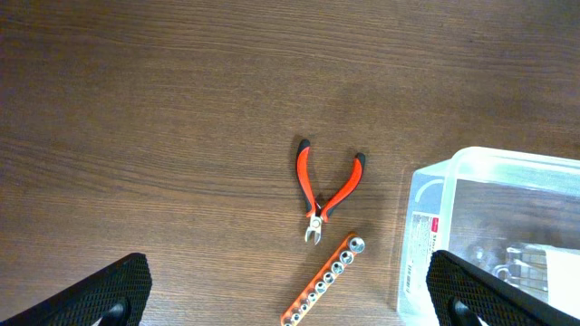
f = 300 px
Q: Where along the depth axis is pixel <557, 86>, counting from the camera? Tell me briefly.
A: It's 34.6 cm away.
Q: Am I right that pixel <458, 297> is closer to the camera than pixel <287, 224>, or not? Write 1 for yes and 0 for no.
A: 1
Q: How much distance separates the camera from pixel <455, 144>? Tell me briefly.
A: Its depth is about 33.6 cm.
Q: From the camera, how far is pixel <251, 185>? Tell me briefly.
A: That's 32.5 cm.
